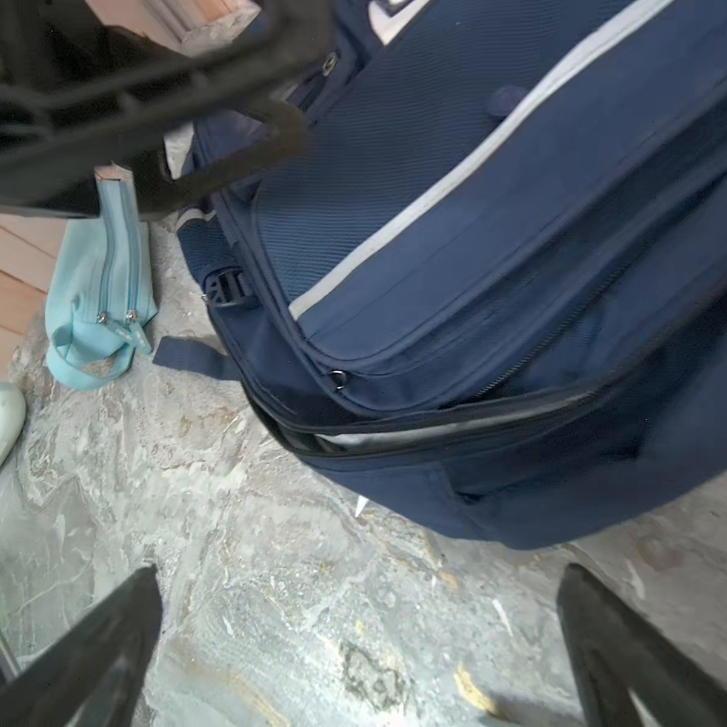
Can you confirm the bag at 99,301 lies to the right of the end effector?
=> No.
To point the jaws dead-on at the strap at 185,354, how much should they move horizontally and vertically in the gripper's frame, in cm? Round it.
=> 14 cm to the left, 6 cm down.
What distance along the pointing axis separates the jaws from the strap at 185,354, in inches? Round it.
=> About 10 in.
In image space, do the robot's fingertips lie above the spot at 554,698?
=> Yes.
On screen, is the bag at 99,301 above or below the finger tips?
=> Above.
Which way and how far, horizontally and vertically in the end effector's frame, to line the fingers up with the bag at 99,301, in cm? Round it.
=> 23 cm to the left, 4 cm down.
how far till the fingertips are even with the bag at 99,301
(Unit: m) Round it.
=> About 0.29 m.
